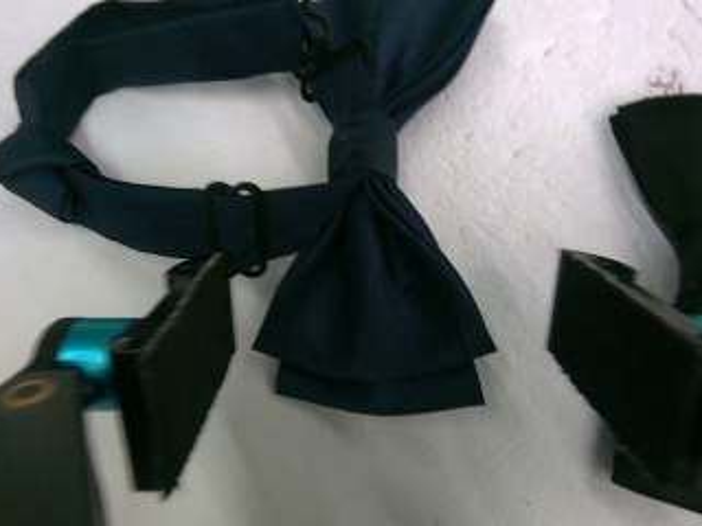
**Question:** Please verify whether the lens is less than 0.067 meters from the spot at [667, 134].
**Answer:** No

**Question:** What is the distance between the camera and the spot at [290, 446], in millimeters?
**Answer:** Around 113 millimeters

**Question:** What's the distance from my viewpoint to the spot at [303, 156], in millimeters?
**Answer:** Around 131 millimeters

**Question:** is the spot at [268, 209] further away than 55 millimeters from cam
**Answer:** Yes

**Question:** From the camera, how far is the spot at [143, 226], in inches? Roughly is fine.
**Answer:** Around 4 inches

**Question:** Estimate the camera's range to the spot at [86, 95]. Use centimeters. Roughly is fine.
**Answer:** Around 14 centimeters

